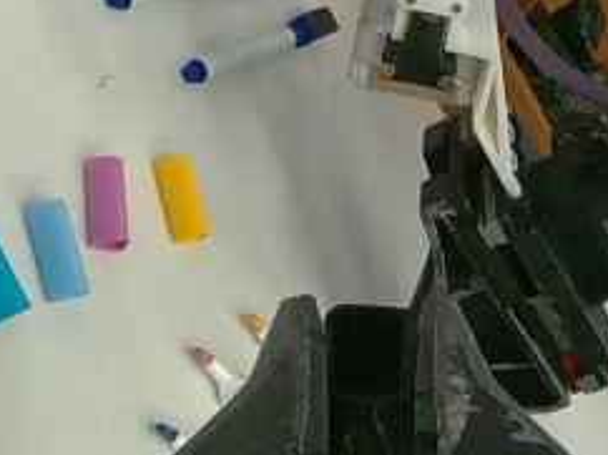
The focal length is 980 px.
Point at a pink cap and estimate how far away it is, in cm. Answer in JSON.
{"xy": [106, 169], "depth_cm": 32.3}
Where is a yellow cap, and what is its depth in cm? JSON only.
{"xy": [172, 169], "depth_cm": 34.9}
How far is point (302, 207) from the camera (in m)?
0.411
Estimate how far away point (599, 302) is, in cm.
34.7
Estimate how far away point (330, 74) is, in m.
0.463
